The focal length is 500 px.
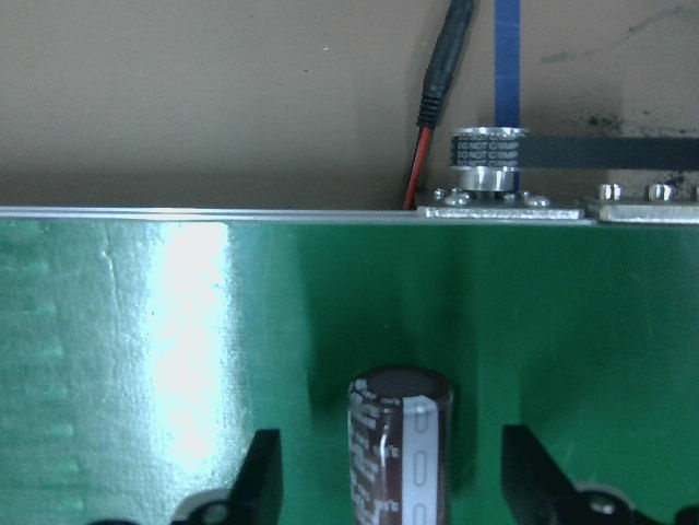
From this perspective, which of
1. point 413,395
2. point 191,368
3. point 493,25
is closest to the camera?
point 413,395

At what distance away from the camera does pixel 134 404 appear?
0.572 feet

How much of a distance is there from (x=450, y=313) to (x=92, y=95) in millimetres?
180

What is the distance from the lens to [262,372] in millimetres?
168

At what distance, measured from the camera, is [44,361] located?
6.85 inches

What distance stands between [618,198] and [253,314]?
0.390 ft

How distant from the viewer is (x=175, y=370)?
17.0 cm

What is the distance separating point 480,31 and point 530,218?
9.6cm

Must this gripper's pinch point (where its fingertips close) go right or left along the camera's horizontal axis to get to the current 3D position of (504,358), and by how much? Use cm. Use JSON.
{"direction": "right", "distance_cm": 3.6}

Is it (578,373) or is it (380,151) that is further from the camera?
(380,151)

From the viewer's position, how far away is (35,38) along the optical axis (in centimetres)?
21.6

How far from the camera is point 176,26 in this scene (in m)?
0.211

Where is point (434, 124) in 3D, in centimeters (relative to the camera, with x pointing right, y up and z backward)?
(3.2, 5.5, -20.6)

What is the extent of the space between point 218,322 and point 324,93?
10.6 centimetres

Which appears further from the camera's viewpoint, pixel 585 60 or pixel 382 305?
pixel 585 60

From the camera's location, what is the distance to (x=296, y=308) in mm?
163

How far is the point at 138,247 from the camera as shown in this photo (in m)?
0.162

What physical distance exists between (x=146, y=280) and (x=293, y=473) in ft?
0.270

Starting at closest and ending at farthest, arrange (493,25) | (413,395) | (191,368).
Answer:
(413,395)
(191,368)
(493,25)

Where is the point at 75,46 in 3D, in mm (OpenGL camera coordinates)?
(-120, 91, -216)

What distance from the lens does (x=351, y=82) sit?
0.210 meters

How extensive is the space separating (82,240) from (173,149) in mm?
71

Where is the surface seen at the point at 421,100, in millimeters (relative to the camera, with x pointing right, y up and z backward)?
(27, 66, -208)

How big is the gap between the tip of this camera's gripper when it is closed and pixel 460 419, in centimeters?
2.5

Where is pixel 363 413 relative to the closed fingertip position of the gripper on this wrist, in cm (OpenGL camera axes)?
(-0.9, 1.4, 1.0)

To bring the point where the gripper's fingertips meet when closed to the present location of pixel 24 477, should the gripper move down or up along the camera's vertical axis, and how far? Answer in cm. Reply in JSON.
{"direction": "down", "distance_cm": 2.0}

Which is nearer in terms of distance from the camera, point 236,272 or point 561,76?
point 236,272
